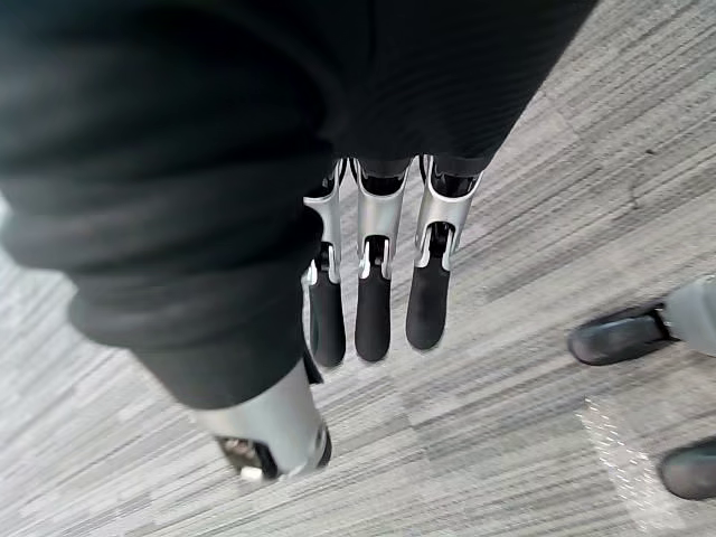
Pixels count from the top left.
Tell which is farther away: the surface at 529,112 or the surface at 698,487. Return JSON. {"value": "surface at 529,112"}
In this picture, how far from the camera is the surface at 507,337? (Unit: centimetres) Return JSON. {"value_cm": 55.9}
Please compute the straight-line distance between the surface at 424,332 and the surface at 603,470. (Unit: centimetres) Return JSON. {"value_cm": 55.4}
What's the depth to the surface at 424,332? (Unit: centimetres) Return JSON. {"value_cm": 13.3}
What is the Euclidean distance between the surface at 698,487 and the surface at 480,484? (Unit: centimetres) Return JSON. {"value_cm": 28.2}
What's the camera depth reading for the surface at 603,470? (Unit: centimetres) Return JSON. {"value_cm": 49.0}
